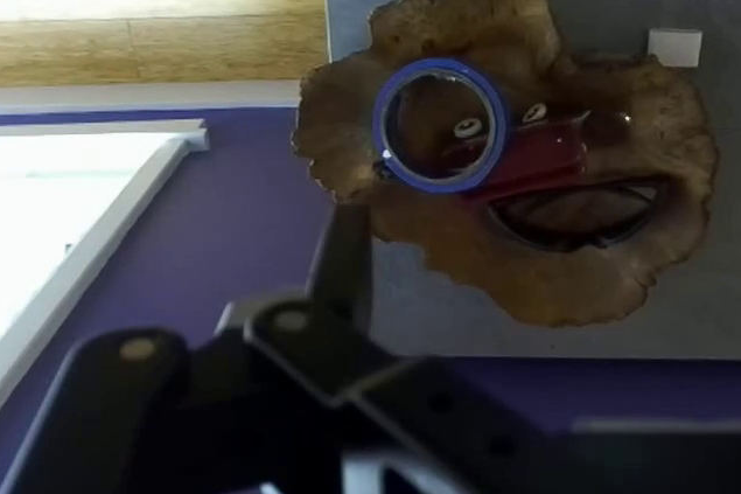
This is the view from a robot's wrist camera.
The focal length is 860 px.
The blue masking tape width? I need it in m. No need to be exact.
0.10

